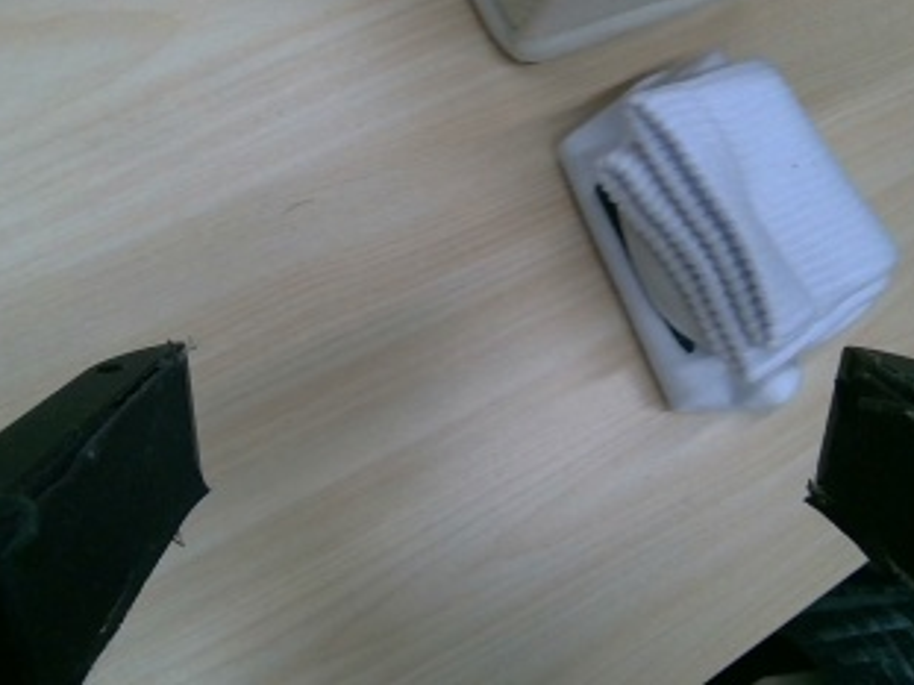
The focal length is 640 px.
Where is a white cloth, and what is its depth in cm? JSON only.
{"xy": [753, 263], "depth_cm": 15.3}
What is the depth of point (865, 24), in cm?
23.2
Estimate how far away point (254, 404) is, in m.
0.17
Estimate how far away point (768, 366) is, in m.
0.16
